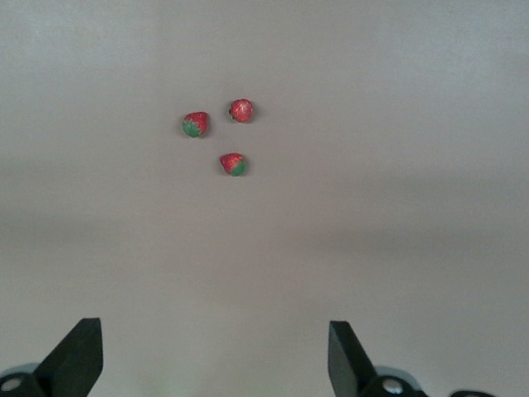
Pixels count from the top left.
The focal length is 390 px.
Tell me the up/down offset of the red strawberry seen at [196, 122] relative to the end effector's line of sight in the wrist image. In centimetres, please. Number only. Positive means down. -10.7
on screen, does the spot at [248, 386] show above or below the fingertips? below
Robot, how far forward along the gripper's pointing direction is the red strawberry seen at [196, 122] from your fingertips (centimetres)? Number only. 36.6
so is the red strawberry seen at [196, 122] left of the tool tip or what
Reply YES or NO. YES
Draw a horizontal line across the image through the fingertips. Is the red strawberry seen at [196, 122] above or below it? above
